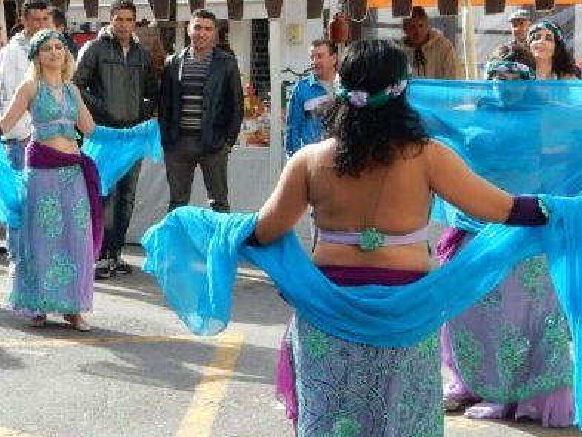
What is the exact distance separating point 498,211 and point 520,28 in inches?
282

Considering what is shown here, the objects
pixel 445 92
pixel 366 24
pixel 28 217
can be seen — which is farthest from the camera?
pixel 366 24

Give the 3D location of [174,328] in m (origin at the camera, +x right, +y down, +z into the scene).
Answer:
(-0.74, 0.70, 9.86)

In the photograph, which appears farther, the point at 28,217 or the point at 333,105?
the point at 28,217

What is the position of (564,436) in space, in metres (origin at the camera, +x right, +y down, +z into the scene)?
(1.24, 0.99, 7.12)

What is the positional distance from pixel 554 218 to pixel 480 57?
1386cm

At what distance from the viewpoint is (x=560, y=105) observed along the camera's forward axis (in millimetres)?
6935

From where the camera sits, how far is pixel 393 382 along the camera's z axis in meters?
4.59

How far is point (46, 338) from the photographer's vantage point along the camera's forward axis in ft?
30.9

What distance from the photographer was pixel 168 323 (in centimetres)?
1001

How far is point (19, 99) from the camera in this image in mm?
9276

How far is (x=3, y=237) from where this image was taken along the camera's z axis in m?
14.3

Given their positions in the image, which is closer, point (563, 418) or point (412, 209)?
point (412, 209)

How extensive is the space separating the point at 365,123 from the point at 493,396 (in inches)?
121

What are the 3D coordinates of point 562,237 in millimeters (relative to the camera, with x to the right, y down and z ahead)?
(861, 61, 4982)

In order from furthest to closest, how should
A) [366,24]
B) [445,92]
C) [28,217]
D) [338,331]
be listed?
1. [366,24]
2. [28,217]
3. [445,92]
4. [338,331]

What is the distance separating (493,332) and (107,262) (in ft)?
17.3

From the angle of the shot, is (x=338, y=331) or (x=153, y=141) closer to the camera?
(x=338, y=331)

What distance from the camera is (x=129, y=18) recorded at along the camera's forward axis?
11783mm

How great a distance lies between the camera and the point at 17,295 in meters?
9.67

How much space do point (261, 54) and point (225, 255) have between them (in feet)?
72.8

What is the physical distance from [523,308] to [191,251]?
246 centimetres

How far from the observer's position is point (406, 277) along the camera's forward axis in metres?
4.69
